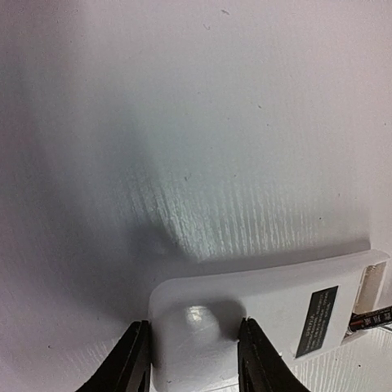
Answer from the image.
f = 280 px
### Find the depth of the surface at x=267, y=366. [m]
0.064 m

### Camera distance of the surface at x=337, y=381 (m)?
0.167 m

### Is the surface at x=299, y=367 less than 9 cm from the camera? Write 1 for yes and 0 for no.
0

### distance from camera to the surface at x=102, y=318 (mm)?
94 mm

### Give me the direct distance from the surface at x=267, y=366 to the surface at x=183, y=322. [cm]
3.2 cm

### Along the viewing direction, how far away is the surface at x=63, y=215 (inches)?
3.3 in

